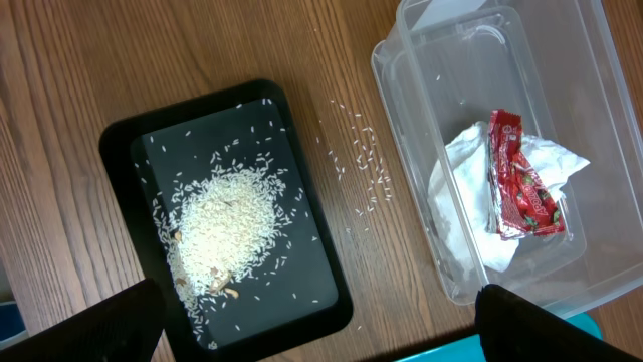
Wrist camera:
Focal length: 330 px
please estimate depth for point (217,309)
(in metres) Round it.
approximately 0.36 metres
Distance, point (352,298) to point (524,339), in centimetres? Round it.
approximately 32 centimetres
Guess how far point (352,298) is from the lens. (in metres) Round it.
approximately 0.38 metres
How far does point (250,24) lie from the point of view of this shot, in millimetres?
approximately 361 millimetres
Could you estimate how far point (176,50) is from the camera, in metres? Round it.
approximately 0.35 metres
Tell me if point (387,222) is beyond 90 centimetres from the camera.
no
